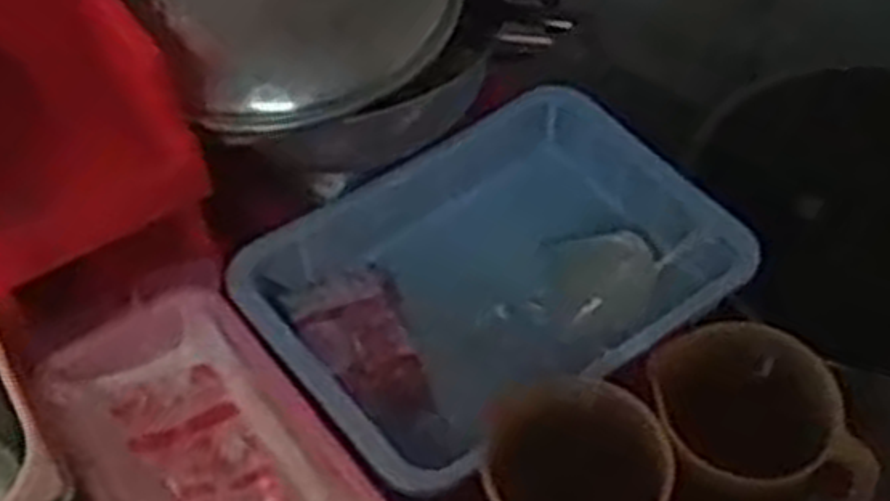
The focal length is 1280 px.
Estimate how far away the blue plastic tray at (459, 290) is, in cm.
86.8
